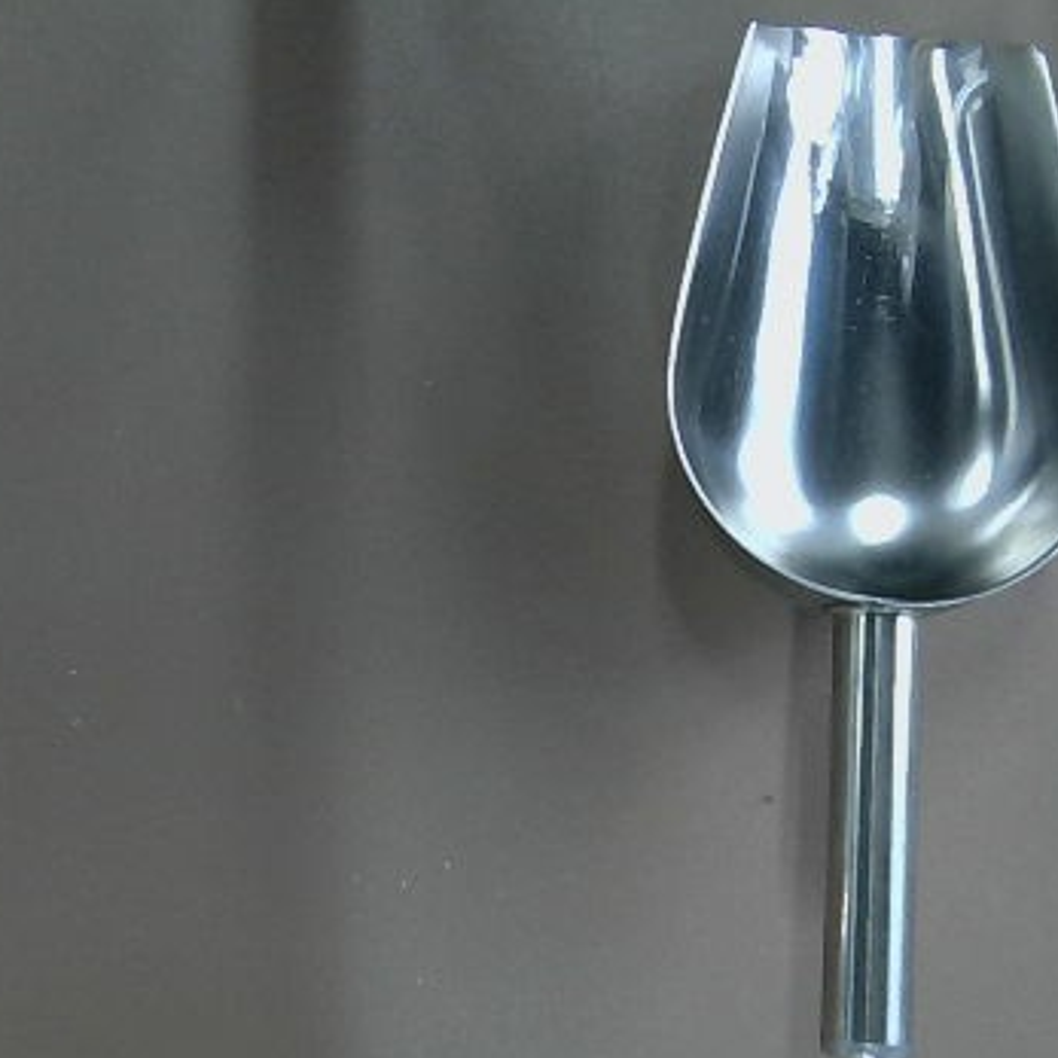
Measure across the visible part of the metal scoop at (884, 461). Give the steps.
Actual size ≈ 23.1 cm
Opposite edges: (834, 1054), (921, 40)
Apparent size = √((921 - 834)² + (1054 - 40)²) = 1018 px
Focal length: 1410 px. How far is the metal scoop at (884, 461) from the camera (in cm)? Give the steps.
Depth = focal length × actual size / apparent size = 1410 × 23.1 / 1018 = 32.0 cm
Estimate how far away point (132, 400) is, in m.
0.339
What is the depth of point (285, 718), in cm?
34.0
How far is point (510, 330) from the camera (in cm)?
34.1
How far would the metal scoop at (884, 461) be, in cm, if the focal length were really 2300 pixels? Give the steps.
Depth = focal length × actual size / apparent size = 2300 × 23.1 / 1018 = 52.2 cm
